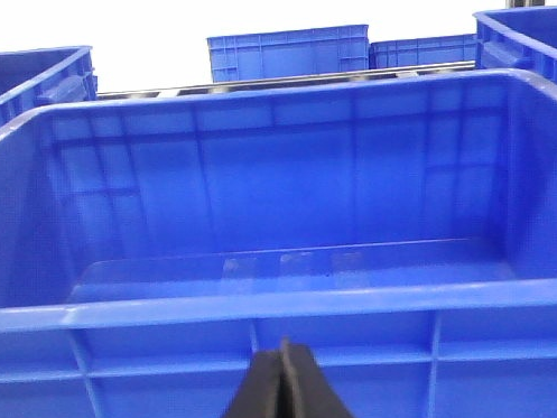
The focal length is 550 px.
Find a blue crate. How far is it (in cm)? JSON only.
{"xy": [308, 52], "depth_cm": 139.1}
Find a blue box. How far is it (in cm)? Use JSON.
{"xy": [455, 48], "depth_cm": 164.0}
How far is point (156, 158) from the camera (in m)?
0.49
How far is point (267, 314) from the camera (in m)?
0.19
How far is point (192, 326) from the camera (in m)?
0.20
